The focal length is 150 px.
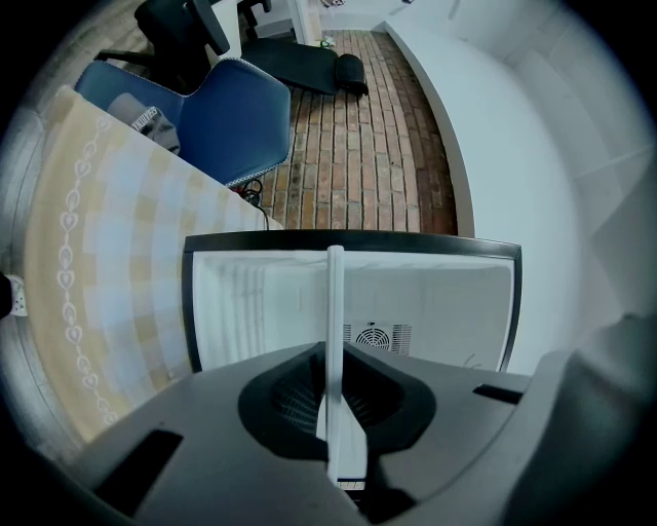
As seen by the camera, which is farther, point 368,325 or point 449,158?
point 449,158

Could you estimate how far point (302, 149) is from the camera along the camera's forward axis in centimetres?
59.1

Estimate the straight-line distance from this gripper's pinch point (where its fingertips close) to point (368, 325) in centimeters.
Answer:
27.8

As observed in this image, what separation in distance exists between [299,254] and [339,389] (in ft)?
0.395

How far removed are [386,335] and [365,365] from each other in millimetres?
326

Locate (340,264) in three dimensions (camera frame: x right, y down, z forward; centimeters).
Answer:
(0.6, 0.0, 8.9)

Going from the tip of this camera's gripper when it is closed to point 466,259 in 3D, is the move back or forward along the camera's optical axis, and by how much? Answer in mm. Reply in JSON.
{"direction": "forward", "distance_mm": 35}

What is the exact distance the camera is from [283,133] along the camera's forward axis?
1.179 feet

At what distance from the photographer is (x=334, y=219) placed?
1.911ft

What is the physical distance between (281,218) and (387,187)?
1.466 feet

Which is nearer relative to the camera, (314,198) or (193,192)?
(193,192)

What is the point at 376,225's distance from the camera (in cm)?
57.3

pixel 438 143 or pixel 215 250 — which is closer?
pixel 215 250

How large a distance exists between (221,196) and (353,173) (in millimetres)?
509

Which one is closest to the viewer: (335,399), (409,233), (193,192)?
(335,399)

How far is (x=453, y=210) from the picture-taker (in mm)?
548

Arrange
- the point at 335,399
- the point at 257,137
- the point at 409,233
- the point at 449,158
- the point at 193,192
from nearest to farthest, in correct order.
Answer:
the point at 335,399, the point at 409,233, the point at 193,192, the point at 257,137, the point at 449,158

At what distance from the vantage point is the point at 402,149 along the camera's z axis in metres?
0.565

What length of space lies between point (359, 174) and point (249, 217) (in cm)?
46.4

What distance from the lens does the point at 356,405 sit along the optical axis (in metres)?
0.079

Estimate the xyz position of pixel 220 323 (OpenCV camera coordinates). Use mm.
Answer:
(-158, 85, 187)

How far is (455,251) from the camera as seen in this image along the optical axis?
0.145 m

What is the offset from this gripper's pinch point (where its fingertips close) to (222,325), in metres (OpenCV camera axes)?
(-0.164, 0.035, 0.079)

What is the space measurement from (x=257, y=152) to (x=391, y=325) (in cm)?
58.3

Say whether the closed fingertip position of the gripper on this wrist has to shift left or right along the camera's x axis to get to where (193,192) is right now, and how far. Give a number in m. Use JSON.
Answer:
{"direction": "left", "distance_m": 0.227}

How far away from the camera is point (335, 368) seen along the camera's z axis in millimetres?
84

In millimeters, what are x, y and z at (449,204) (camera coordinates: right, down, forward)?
(515, -257, 549)
